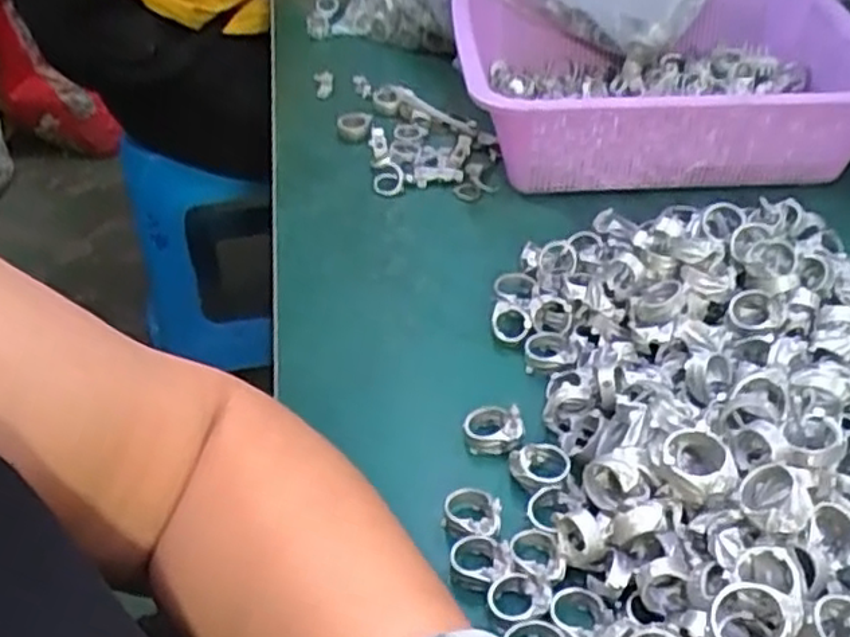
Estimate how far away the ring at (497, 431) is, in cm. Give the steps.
Opposite edges: (462, 431), (525, 431)
Physical size ≈ 3.2 cm
Size in pixels = 525 − 462 = 63 px
Focal length ≈ 810 px
Depth = focal length × physical size / size in pixels = 810 × 3.2 / 63 = 41.1 cm
